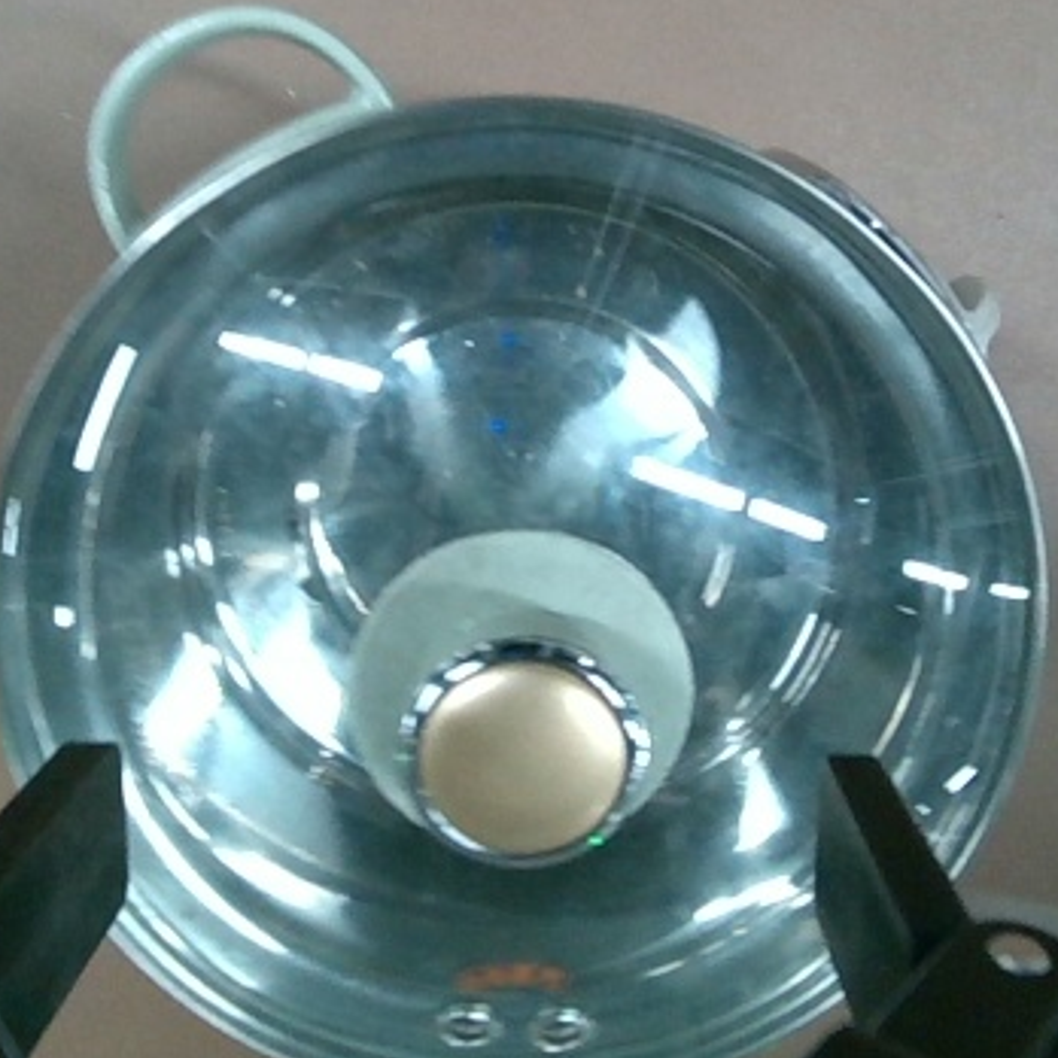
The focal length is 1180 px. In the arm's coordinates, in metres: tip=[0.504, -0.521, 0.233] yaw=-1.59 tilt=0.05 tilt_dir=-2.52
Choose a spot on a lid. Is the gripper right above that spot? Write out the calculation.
Lid: pixel (433, 615)
Where the gripper would land: (481, 691)
Error right in the picture ≈ -0.009 m
Error up in the picture ≈ 0.010 m
Picture right, in the arm's axes = (cos(yaw), sin(yaw)) = (cos(-1.59), sin(-1.59)) = (-0.019, -1.000)
Picture up, in the arm's axes = (-sin(yaw), cos(yaw)) = (1.000, -0.019)
Move = error right × picture right + error up × picture up = -0.009 × (-0.019, -1.000) + 0.010 × (1.000, -0.019) = (0.010, 0.009) m
New position = tip + move = (0.504, -0.521) + (0.010, 0.009) = (0.514, -0.512) m
Length of the move = √(0.010² + 0.009²) = 0.013 m
Lined up (within 0.02 m)? 0.013 < 0.02, so yes
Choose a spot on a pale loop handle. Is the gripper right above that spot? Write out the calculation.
Pale loop handle: pixel (244, 22)
Where the gripper would land: (481, 691)
Error right in the picture ≈ -0.050 m
Error up in the picture ≈ 0.127 m
Picture right, in the arm's axes = (cos(yaw), sin(yaw)) = (cos(-1.59), sin(-1.59)) = (-0.019, -1.000)
Picture up, in the arm's axes = (-sin(yaw), cos(yaw)) = (1.000, -0.019)
Move = error right × picture right + error up × picture up = -0.050 × (-0.019, -1.000) + 0.127 × (1.000, -0.019) = (0.128, 0.048) m
New position = tip + move = (0.504, -0.521) + (0.128, 0.048) = (0.632, -0.473) m
Length of the move = √(0.128² + 0.048²) = 0.137 m
Lined up (within 0.02 m)? 0.137 ≥ 0.02, so no
